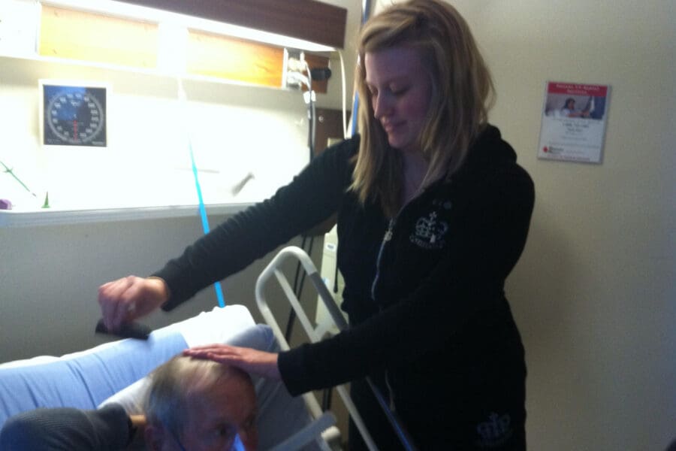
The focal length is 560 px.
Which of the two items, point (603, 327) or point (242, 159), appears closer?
point (603, 327)

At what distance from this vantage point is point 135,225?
158 centimetres

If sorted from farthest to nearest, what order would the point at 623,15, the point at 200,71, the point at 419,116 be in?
1. the point at 200,71
2. the point at 623,15
3. the point at 419,116

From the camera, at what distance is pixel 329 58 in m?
1.94

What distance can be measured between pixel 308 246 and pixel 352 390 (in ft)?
2.64

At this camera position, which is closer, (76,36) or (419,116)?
(419,116)

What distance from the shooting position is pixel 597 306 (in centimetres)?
148

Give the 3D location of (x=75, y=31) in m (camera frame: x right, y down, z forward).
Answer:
(-0.65, -0.48, 1.37)

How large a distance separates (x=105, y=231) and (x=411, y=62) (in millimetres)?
969

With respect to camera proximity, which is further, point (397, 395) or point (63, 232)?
point (63, 232)

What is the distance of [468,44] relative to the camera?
1.02 metres

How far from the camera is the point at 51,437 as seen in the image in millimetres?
901

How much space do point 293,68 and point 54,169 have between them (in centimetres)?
81

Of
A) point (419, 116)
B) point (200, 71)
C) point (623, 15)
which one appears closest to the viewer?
point (419, 116)

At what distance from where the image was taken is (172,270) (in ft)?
3.53

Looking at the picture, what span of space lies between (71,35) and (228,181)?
0.59 m

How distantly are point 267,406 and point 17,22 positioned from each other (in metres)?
1.04

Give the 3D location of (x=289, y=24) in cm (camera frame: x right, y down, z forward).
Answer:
(-14, -58, 160)

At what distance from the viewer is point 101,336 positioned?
114 centimetres

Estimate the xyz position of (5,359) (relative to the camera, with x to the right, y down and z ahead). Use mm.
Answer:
(-828, 334, 1387)

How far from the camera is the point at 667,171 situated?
4.49ft

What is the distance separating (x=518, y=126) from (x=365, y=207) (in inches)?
25.0

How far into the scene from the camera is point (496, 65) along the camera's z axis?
154 centimetres
